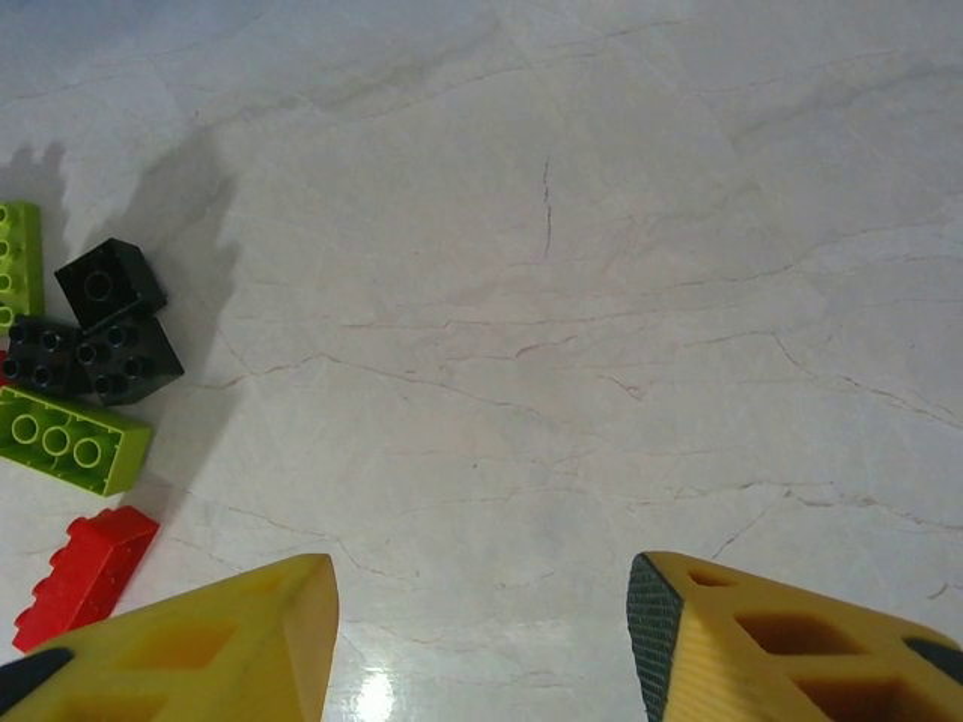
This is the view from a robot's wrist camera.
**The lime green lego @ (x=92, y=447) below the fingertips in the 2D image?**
No.

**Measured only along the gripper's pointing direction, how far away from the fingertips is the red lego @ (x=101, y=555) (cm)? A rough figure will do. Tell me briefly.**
Still 12 cm.

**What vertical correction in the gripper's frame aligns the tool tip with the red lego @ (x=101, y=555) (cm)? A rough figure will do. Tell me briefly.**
Move the gripper 11 cm down.

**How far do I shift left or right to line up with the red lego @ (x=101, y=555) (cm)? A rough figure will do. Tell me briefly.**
16 cm to the left or so.

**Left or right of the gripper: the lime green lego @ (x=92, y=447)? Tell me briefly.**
Pretty sure it's left.

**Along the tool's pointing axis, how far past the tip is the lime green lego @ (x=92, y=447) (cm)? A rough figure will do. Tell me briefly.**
16 cm ahead.

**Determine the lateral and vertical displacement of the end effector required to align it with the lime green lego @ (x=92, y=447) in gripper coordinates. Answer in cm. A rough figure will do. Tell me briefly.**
Move 18 cm to the left and 8 cm down.

